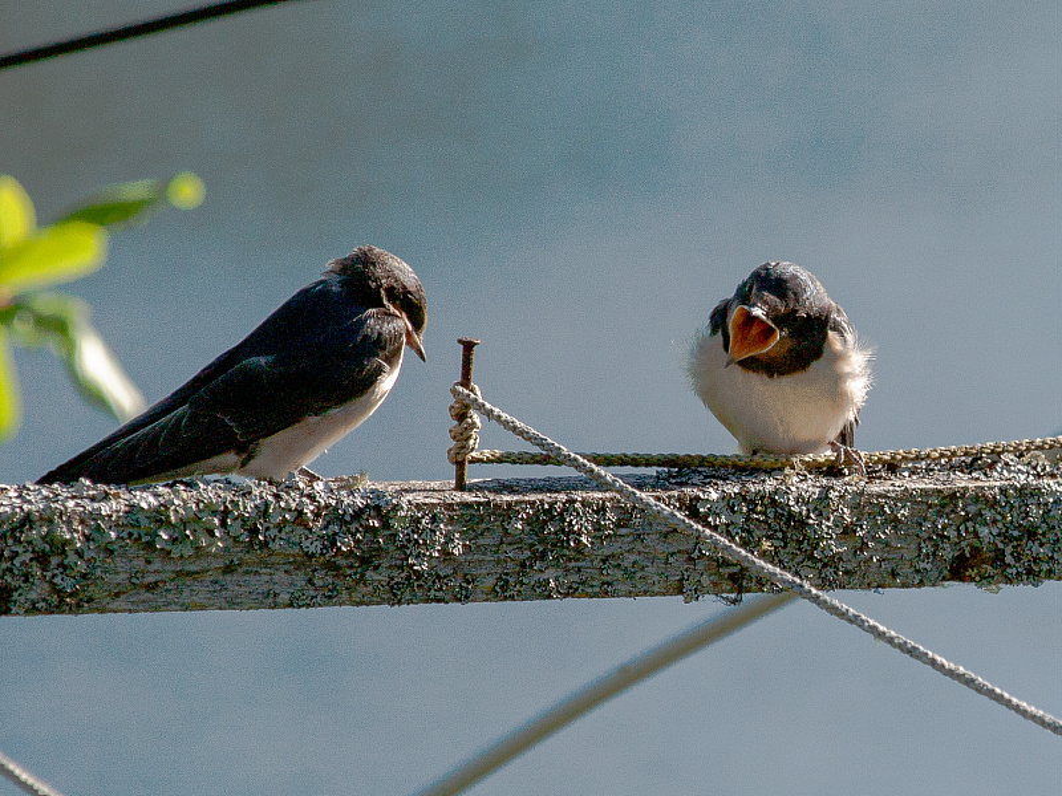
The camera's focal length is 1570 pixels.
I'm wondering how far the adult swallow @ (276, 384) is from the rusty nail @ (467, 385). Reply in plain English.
The distance is about 10.8 cm.
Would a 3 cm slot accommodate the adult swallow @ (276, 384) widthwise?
No
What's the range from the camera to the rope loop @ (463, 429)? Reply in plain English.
45.7 cm or so.
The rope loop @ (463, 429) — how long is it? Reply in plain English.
Roughly 2.2 cm.
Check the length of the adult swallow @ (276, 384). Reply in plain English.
My estimate is 14.9 cm.
